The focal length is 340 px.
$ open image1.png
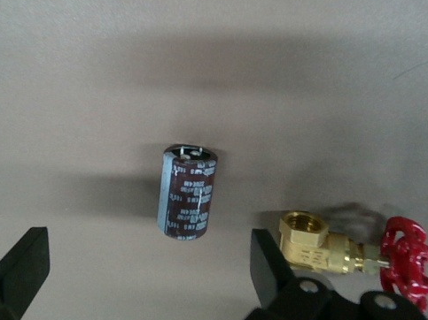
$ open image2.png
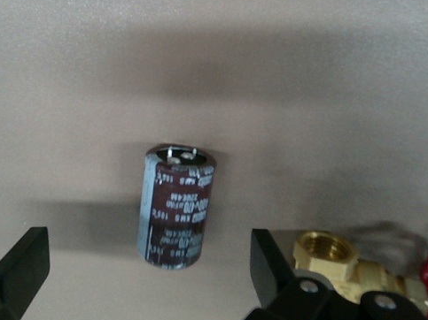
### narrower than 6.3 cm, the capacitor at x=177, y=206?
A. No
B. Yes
B

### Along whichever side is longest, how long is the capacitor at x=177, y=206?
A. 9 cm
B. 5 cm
B

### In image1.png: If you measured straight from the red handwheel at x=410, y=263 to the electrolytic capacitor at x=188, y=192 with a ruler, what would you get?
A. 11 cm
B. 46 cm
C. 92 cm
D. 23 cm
A

